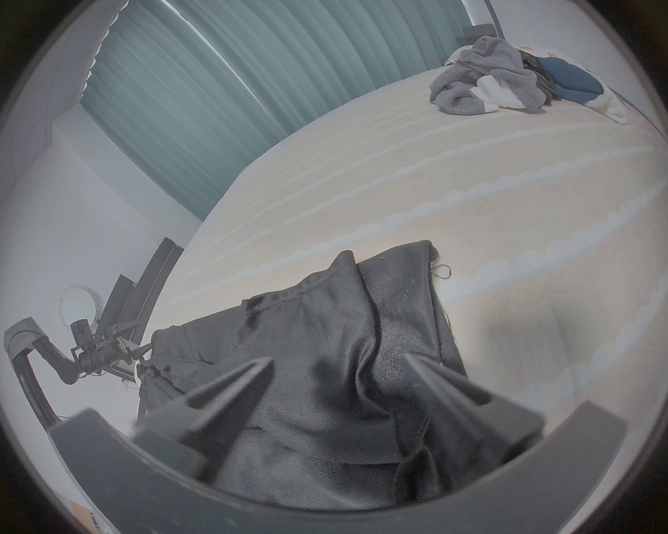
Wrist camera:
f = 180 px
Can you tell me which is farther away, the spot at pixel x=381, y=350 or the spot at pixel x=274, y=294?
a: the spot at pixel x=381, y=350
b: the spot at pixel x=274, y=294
b
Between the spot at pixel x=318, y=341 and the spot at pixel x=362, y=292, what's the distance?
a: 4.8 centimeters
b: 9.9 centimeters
a
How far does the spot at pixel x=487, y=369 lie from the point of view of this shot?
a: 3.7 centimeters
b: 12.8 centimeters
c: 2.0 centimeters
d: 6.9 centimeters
d
